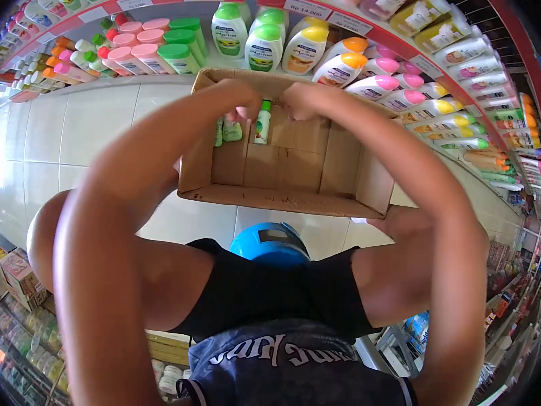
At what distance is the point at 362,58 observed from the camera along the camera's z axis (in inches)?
11.87

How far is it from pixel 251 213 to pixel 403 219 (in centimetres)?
45.4

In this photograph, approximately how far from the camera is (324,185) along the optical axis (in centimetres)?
66.1

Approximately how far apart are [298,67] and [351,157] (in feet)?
1.15

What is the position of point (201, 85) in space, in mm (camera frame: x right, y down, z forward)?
(-140, -244, 363)

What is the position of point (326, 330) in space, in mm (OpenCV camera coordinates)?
(103, 225, 310)

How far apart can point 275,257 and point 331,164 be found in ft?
1.16

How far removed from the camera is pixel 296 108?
0.32 metres

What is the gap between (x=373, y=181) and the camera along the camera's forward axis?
0.54 metres

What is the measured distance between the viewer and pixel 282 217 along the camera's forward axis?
692 millimetres

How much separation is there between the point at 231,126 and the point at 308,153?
24.9 cm

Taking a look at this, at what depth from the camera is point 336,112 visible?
10.26 inches

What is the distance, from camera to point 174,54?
0.30 meters

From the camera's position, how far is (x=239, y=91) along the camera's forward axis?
269mm

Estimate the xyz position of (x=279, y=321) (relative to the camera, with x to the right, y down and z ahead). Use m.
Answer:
(0.017, 0.198, 0.308)

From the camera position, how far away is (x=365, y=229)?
70.7 centimetres
